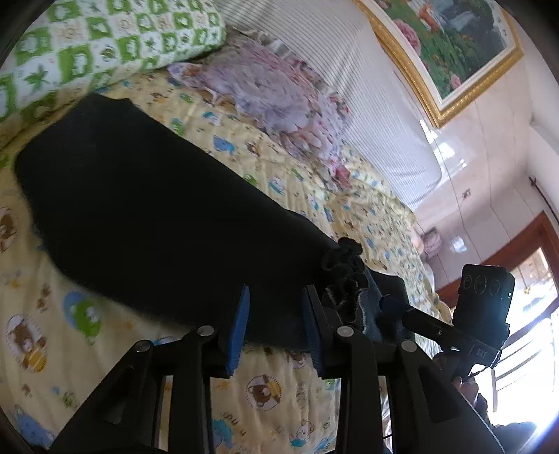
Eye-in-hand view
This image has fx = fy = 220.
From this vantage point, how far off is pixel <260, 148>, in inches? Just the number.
13.1
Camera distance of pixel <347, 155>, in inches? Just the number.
24.1
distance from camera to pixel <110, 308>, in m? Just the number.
0.096
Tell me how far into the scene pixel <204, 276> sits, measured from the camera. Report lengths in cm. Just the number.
14.2
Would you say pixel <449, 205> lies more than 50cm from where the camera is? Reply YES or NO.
YES
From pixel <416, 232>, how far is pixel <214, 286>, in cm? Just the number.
176.3
